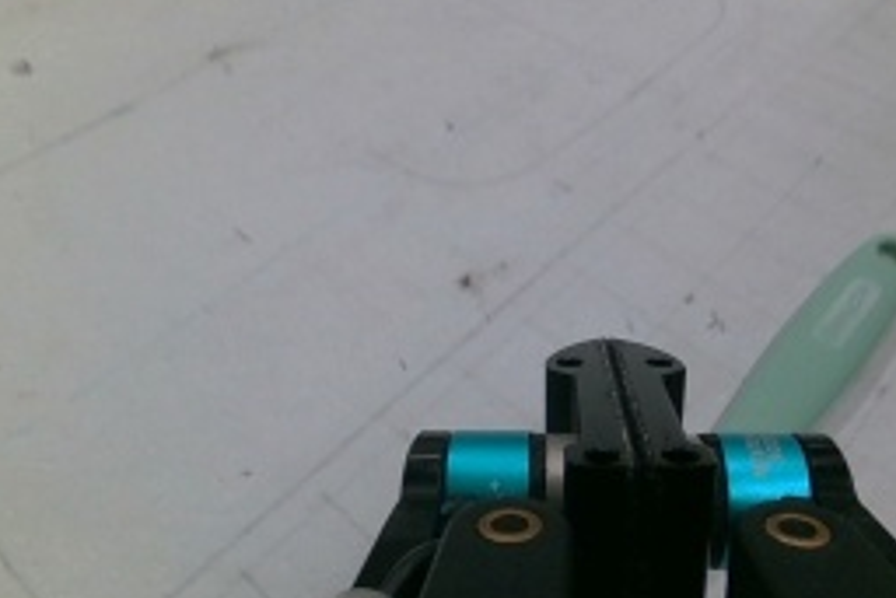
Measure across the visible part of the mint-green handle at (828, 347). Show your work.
Physical size ≈ 1.9 cm
Edge pixels: (792, 319), (858, 370)
Apparent size = √((858 - 792)² + (370 - 319)²) = 83 px
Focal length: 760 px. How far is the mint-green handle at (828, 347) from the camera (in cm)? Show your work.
Distance = focal length · physical size / apparent size = 760 · 1.9 / 83 = 17.4 cm
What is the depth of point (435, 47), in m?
0.241
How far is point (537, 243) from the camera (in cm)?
19.2
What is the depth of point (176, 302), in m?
0.175
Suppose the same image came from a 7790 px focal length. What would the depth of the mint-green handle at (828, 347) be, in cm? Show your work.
Distance = focal length · physical size / apparent size = 7790 · 1.9 / 83 = 178.3 cm
